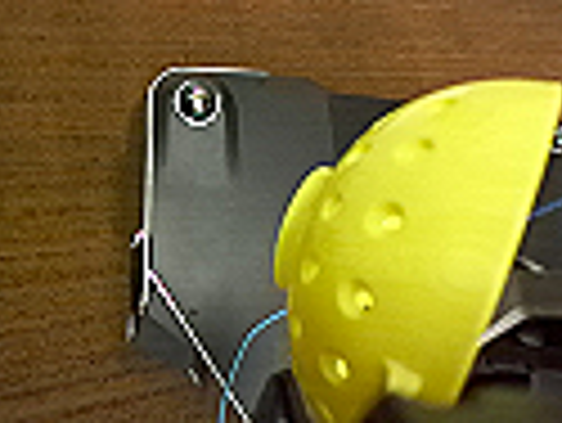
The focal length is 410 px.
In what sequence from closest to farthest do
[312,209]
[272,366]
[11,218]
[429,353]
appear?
[429,353] → [312,209] → [272,366] → [11,218]

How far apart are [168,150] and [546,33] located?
3.657ft

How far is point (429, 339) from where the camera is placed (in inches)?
3.18

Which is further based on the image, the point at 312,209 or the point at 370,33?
the point at 370,33

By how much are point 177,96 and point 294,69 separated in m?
0.436

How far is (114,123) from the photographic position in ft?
2.312

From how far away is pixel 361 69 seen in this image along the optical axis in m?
0.901

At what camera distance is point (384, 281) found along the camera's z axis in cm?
8.7

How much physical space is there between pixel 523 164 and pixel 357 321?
0.046 m

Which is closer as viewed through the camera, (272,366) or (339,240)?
(339,240)

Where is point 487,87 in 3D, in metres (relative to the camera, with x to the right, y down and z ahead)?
(0.049, -0.029, 0.100)

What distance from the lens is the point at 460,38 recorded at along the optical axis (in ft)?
3.378

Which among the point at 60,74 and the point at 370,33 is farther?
the point at 370,33

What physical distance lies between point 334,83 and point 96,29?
1.570 feet

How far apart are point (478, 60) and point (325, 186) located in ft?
3.580

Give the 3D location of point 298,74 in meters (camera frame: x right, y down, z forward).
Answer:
(0.037, -0.288, 0.858)

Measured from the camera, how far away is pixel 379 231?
0.091 metres

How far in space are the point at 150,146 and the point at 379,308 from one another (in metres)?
0.428

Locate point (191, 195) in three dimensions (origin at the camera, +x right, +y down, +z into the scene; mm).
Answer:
(-105, -18, 468)

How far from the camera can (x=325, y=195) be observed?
0.112 metres

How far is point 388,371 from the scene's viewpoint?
0.278 ft

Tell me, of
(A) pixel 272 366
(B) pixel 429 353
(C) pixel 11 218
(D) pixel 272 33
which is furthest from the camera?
(D) pixel 272 33

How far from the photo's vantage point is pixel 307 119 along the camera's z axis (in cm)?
54.5
